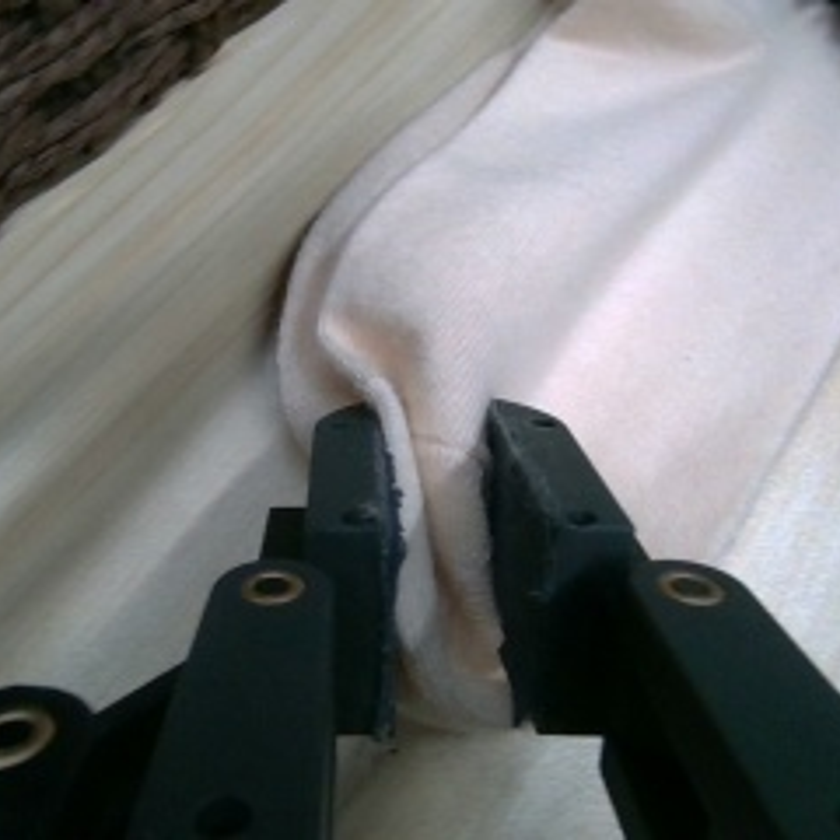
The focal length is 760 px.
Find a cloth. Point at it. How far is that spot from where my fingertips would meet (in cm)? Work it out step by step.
Where the fingertips would meet: pixel (432, 470), depth ~ 11.4 cm
Cloth: pixel (596, 253), depth ~ 11.7 cm
Ahead = object depth - fingertip depth = 11.7 - 11.4 = 0.3 cm
Right of the fingertips ~ 2.6 cm
Down from the fingertips ~ -3.3 cm
Distance = sqrt(ahead**2 + right**2 + down**2) = sqrt(0.3**2 + 2.6**2 + (-3.3)**2) = 4.2 cm
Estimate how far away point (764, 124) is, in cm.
14.4
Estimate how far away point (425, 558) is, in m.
0.091
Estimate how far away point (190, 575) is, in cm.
10.9
